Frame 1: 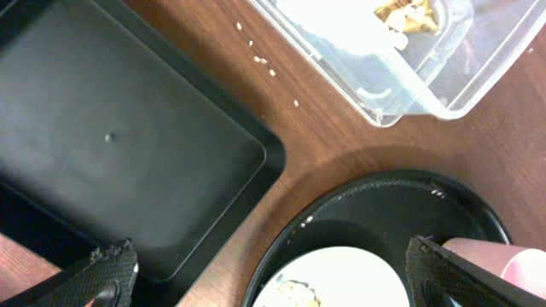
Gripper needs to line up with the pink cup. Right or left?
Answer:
Right
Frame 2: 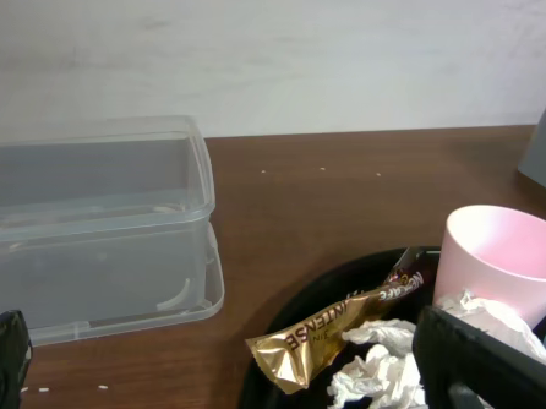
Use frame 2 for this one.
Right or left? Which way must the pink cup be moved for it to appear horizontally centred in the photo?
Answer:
Left
